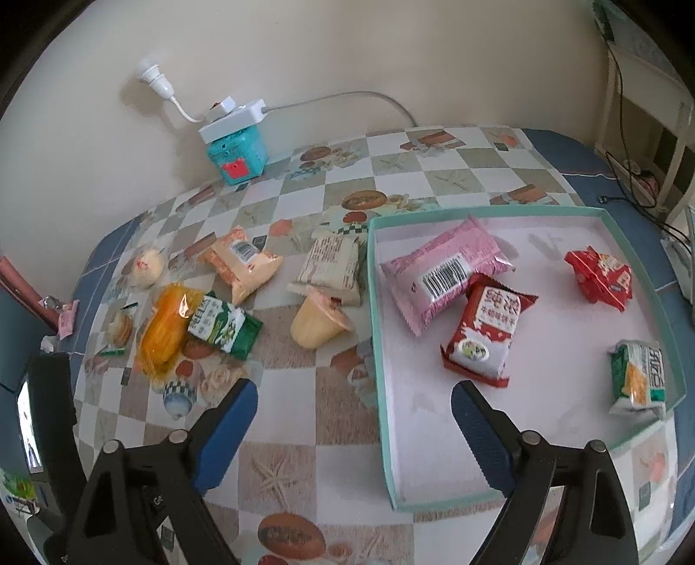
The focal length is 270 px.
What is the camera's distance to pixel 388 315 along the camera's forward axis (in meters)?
0.215

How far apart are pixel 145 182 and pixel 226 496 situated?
62.5cm

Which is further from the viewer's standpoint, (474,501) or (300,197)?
(300,197)

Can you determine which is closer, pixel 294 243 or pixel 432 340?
pixel 432 340

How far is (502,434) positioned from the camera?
0.212ft

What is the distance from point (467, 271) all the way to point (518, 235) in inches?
4.38

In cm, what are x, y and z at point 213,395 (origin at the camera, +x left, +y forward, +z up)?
(12.6, 20.9, -8.1)

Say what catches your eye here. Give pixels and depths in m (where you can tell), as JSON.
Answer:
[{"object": "crumpled red packet", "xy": [602, 278]}, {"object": "red-and-white packet", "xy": [482, 330], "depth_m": 0.164}, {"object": "bench", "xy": [304, 435], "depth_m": 0.180}, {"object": "green-and-white packet", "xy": [637, 376]}, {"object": "pink packet", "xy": [443, 278], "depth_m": 0.183}, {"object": "teal tray", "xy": [375, 330], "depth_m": 0.179}]

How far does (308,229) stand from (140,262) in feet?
0.772

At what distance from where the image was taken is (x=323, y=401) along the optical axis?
0.626ft

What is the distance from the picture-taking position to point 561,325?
0.176 m

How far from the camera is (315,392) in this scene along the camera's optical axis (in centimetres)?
19.6

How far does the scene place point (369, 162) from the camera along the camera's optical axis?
348mm

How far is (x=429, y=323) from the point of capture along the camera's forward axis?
0.204 m

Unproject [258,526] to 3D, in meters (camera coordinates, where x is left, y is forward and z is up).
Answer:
(0.072, 0.143, -0.169)

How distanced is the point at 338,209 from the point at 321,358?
181 millimetres

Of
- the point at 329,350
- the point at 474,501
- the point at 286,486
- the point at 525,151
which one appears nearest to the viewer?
the point at 474,501

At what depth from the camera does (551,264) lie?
20.7 cm
